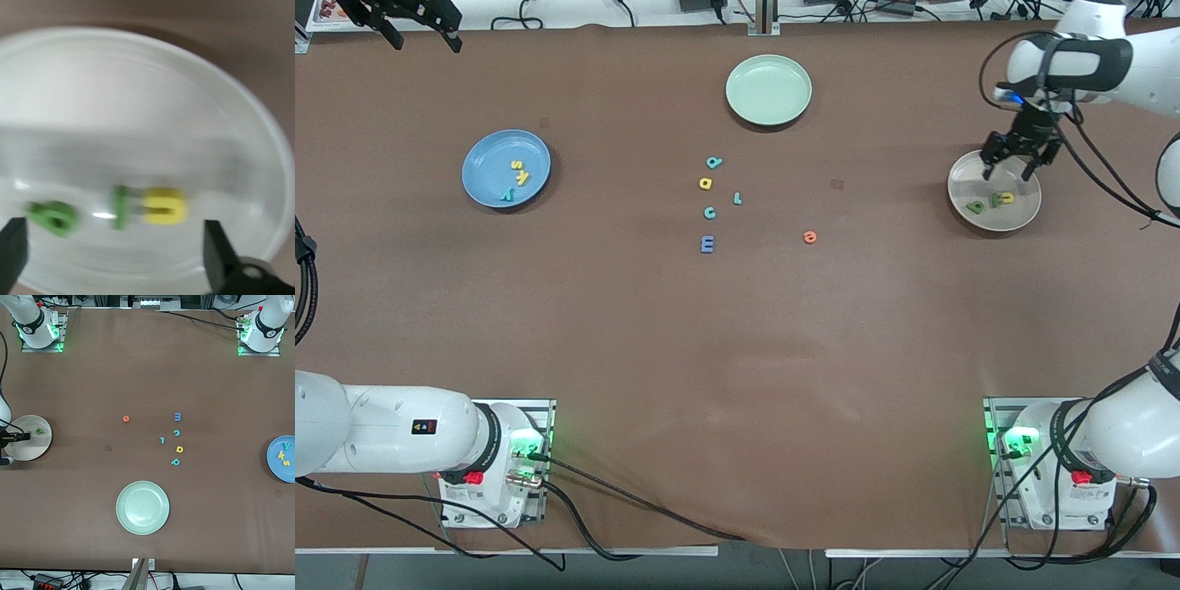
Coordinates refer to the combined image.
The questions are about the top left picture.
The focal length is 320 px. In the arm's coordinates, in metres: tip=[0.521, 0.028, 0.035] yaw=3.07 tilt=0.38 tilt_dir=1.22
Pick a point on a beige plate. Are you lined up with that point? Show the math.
Beige plate: at (105, 93)
Where the gripper would land: (127, 183)
Error right in the picture: about -0.010 m
Error up in the picture: about 0.059 m
Picture right, in the arm's axes = (cos(yaw), sin(yaw)) = (cos(3.07), sin(3.07)) = (-0.997, 0.072)
Picture up, in the arm's axes = (-sin(yaw), cos(yaw)) = (-0.072, -0.997)
Move = error right * picture right + error up * picture up = -0.010 * (-0.997, 0.072) + 0.059 * (-0.072, -0.997) = (0.006, -0.060) m
Target = tip + move = (0.521, 0.028) + (0.006, -0.060) = (0.527, -0.032) m
Length of the move = sqrt(0.006^2 + (-0.060)^2) = 0.060 m
Lined up (within 0.02 m)? 0.060 >= 0.02, so no
